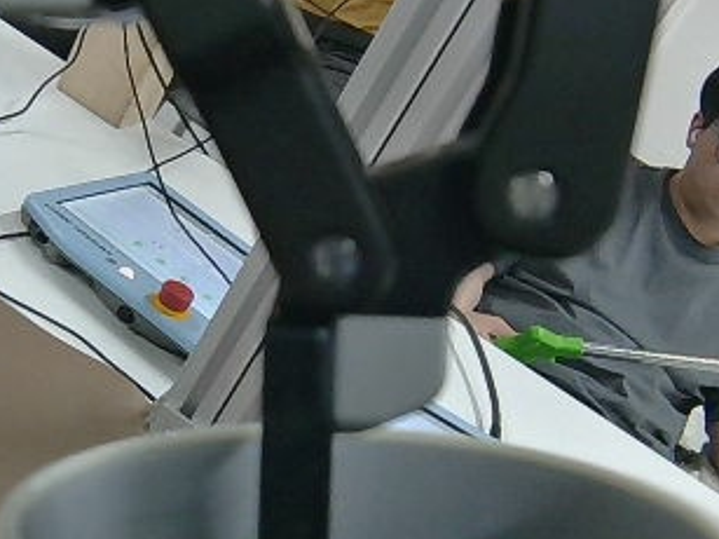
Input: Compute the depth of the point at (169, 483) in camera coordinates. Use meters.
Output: Maybe 0.148 m.
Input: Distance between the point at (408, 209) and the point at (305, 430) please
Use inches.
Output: My estimate is 1.0 in.
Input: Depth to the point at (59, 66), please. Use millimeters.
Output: It's roughly 1337 mm from the lens.
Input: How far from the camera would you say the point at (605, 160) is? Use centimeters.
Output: Roughly 11.1 cm from the viewpoint.
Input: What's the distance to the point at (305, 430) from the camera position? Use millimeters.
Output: About 115 mm from the camera.
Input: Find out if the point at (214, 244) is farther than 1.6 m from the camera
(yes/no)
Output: No
